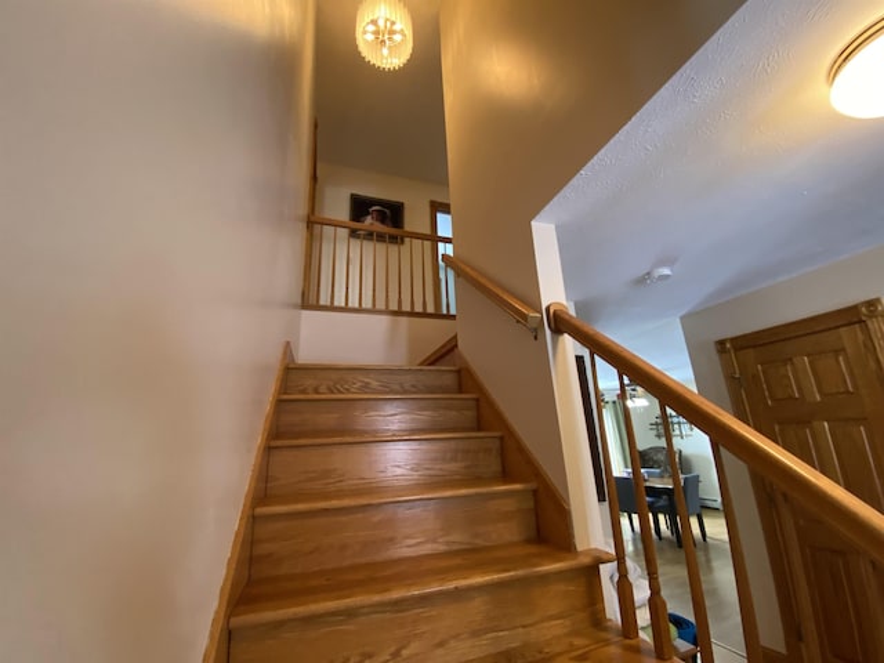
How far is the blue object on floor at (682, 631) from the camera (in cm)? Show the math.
Opposite edges: (668, 612), (696, 646)
True span ≈ 24.1 cm
Span in pixels = √((696 - 668)² + (646 - 612)²) = 44 px
Focal length ≈ 380 px
Depth = focal length · true span / span in pixels = 380 · 24.1 / 44 = 208.1 cm
